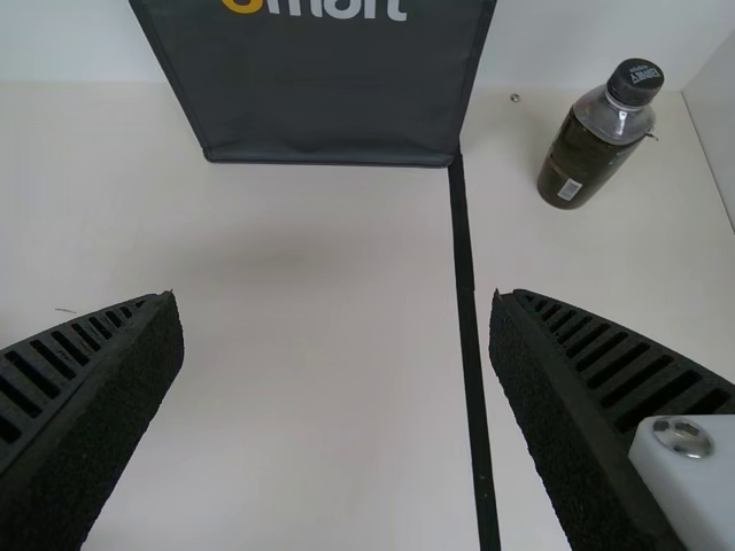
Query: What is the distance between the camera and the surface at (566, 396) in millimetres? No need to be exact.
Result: 76 millimeters.
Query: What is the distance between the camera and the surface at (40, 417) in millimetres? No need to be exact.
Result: 70 millimeters.
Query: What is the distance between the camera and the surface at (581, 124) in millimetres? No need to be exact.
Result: 415 millimeters.
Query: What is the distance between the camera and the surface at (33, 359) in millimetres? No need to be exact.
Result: 81 millimeters.
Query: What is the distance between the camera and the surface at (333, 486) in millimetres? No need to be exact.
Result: 390 millimeters.
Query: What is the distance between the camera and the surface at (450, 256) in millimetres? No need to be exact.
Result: 487 millimeters.
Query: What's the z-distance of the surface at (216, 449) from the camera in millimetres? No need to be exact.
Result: 402 millimeters.
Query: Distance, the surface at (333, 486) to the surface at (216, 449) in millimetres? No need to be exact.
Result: 110 millimeters.
